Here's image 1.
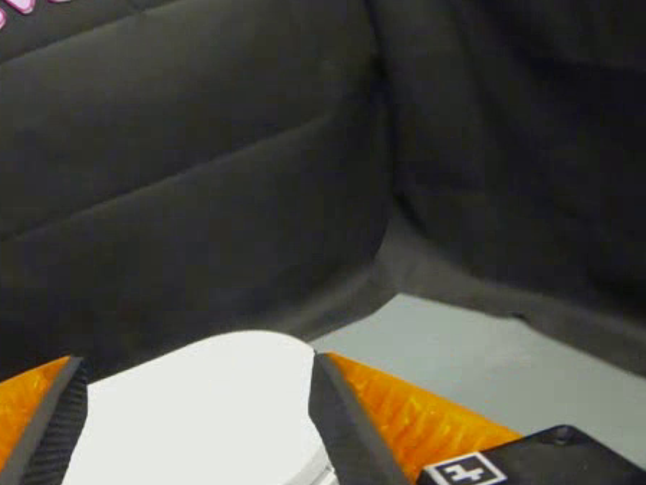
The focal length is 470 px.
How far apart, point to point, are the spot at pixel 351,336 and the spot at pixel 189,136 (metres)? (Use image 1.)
Straight line: 0.716 m.

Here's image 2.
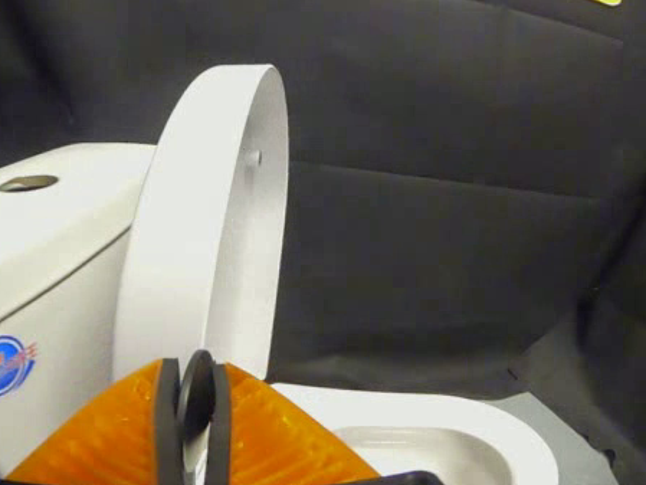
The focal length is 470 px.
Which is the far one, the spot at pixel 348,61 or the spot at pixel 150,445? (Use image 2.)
The spot at pixel 348,61 is further away.

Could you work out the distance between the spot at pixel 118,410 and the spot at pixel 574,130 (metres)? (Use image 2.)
My estimate is 1.002 m.

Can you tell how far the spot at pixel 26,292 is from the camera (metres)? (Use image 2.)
It's about 0.220 m away.

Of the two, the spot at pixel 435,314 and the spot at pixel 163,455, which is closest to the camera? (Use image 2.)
Looks like the spot at pixel 163,455.

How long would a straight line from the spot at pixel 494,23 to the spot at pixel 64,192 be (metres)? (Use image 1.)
Close to 0.918 m.

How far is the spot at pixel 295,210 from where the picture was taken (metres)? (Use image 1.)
Estimated at 1.119 m.

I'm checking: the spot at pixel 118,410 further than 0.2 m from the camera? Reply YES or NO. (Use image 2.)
NO.

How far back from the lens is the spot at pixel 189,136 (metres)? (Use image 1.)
0.932 m, roughly.

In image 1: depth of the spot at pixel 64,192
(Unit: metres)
Maybe 0.862 m.

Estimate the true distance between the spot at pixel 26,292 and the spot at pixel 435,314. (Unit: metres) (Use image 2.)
That's roughly 0.941 m.

